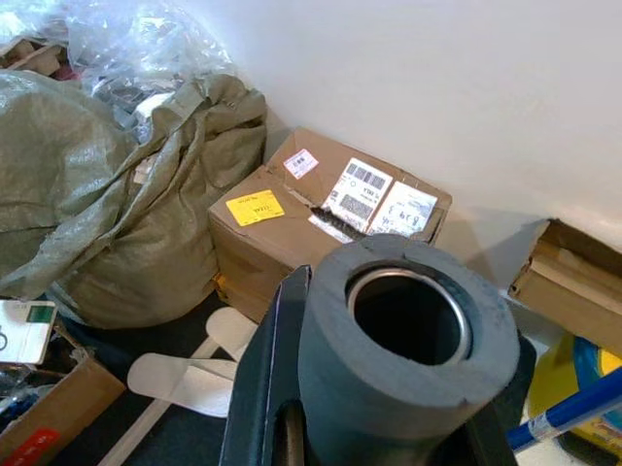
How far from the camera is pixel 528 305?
2.136ft

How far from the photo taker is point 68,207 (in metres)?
0.640

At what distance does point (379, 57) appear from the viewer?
66.7 centimetres

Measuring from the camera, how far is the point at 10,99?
0.614m

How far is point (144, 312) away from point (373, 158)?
56.7 centimetres

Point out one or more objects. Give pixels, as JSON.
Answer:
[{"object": "foam grip", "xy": [403, 350]}]

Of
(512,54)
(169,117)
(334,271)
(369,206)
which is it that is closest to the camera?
(334,271)

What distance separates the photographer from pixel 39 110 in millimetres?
637

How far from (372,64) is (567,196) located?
0.403 m

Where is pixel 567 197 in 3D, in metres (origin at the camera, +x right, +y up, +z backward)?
(0.434, 0.050, -0.660)

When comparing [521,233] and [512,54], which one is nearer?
[512,54]

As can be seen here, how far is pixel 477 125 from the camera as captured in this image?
657mm

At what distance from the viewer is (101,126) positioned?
0.702 m

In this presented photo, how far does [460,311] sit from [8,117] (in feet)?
2.472

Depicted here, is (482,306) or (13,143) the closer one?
(482,306)

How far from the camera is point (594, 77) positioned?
0.531m

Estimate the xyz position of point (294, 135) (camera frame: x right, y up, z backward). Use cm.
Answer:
(-3.7, 20.0, -85.3)

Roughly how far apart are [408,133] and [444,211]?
166 mm
